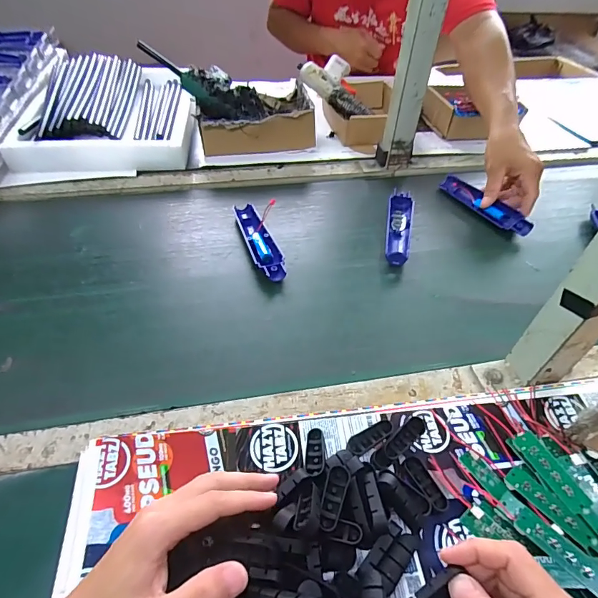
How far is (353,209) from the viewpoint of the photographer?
64.1 cm

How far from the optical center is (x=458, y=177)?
0.703 m

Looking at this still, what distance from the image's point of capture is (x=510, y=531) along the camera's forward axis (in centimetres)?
32.2

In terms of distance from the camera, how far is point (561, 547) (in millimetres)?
304

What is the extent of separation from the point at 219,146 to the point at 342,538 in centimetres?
63.0

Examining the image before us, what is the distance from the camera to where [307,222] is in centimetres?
62.9

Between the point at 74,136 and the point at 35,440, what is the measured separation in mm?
556

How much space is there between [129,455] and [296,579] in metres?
0.172

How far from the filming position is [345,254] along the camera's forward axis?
57.9cm

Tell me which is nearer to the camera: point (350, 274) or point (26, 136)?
point (350, 274)

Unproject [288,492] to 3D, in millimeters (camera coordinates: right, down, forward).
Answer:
(-8, 152, 318)

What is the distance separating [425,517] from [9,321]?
0.463 metres

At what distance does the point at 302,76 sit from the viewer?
0.788 meters

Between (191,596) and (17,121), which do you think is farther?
(17,121)

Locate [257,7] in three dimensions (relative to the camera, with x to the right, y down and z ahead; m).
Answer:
(-0.119, -0.832, 1.155)

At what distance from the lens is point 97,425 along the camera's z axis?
0.386 meters

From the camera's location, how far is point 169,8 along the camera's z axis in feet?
3.426

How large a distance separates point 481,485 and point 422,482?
49 mm

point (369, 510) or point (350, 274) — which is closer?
point (369, 510)

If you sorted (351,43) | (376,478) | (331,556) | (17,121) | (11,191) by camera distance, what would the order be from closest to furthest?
(331,556) → (376,478) → (11,191) → (17,121) → (351,43)

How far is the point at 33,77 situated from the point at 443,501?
1.034 m

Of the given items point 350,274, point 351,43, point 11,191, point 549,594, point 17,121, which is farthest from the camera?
point 351,43

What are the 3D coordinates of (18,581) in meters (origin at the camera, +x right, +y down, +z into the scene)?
(-0.206, 0.208, 0.298)
